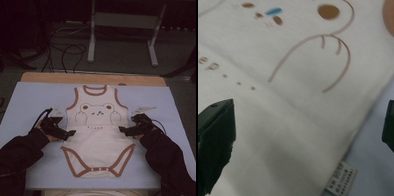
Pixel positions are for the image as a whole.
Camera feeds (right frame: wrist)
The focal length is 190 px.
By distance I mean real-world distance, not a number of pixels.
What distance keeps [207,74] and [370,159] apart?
0.452ft

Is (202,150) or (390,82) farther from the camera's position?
(390,82)

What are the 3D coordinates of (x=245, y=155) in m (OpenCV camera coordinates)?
(-0.033, 0.037, 0.122)

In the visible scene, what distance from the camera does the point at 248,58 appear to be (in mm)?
162

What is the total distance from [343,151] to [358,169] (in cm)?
1.4

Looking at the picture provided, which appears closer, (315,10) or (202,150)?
(202,150)

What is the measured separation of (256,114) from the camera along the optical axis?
0.135 meters

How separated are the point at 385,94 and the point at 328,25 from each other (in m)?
0.081

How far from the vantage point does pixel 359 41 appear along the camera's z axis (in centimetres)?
16.2

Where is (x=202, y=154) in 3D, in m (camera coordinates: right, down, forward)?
(-0.032, 0.019, 0.063)

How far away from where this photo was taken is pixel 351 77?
0.478 feet

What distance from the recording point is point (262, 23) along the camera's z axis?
0.597 ft

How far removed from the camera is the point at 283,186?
112 mm

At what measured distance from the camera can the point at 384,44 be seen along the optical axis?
0.522ft

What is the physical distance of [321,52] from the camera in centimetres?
15.9

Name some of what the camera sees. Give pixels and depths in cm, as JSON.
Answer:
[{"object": "small care label", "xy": [341, 181], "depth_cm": 11.2}]

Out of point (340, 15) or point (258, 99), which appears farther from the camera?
point (340, 15)
